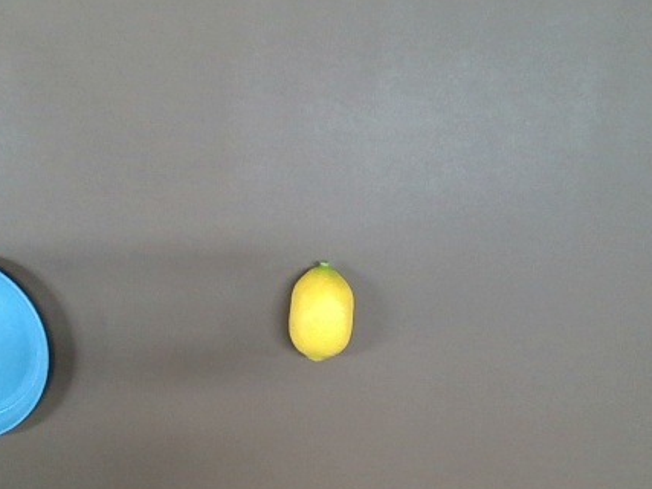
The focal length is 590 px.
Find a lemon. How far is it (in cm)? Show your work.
Pixel: (322, 298)
Endpoints: (321, 263), (321, 359)
Size in the image = 359 - 263 = 96 px
Physical size ≈ 8.8 cm
Depth = focal length × physical size / size in the image = 590 × 8.8 / 96 = 54.1 cm
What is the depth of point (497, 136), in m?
0.54
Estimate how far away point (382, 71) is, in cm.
53.6
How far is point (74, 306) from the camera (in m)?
0.60
